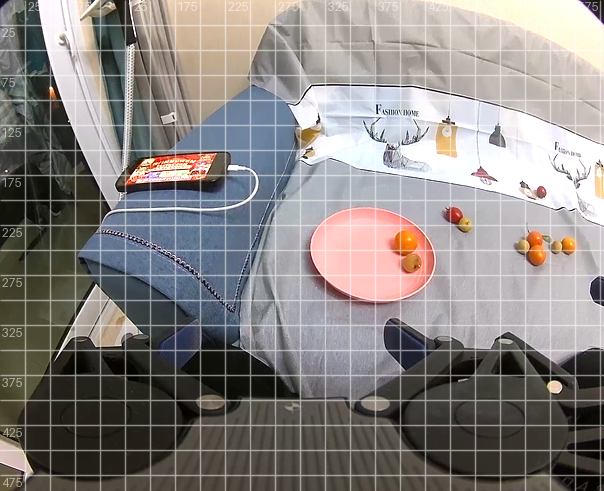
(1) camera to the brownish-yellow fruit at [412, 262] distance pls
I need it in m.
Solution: About 0.402 metres.
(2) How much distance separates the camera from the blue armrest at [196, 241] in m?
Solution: About 0.299 metres.
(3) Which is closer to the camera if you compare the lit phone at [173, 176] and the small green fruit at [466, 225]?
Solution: The lit phone.
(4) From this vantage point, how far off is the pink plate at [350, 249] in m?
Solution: About 0.447 metres.
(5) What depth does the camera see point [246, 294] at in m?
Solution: About 0.373 metres.
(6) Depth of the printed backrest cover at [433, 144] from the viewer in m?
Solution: About 0.657 metres.
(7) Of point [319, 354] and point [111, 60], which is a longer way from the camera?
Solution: Point [111, 60].
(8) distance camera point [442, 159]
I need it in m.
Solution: About 0.633 metres.
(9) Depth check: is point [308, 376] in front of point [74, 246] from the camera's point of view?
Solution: Yes.
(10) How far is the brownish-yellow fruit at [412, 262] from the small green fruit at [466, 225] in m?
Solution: About 0.170 metres.
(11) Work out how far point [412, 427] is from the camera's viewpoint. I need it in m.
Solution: About 0.049 metres.
